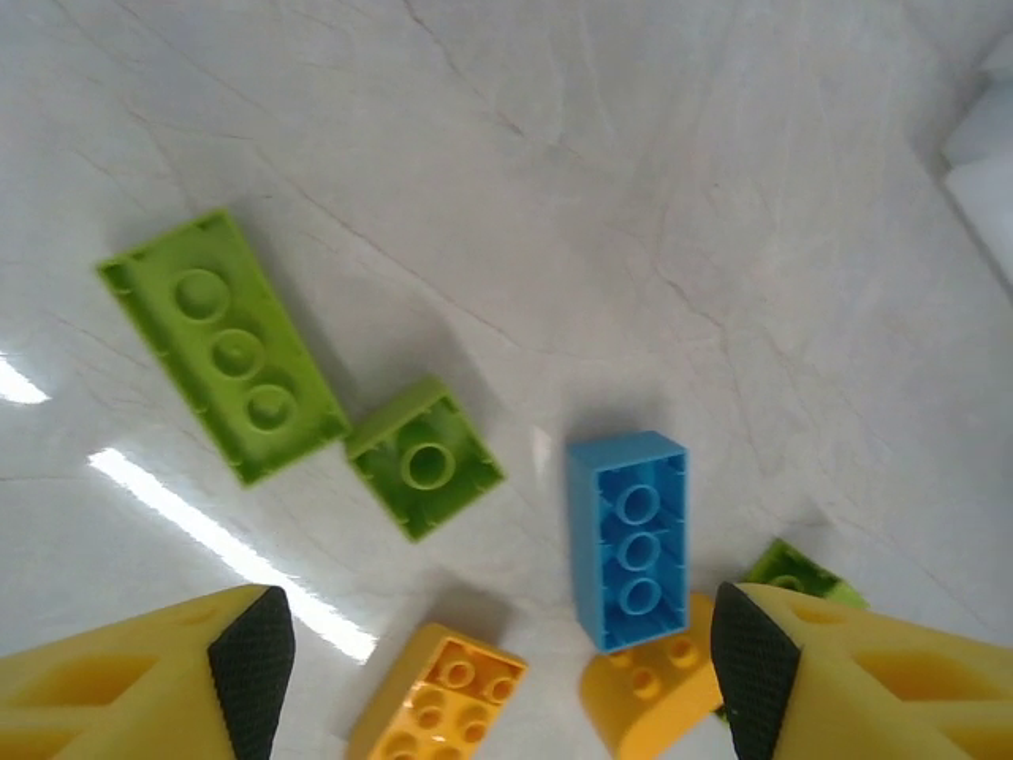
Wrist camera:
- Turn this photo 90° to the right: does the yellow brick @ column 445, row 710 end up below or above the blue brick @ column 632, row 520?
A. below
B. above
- B
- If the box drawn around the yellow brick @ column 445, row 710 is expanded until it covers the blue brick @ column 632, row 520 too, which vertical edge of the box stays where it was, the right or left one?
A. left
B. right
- A
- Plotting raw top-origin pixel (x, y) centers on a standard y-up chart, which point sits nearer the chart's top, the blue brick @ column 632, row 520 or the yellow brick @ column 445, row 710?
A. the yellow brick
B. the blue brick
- A
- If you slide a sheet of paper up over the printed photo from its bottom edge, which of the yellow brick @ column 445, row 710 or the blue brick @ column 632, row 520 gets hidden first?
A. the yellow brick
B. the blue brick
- A
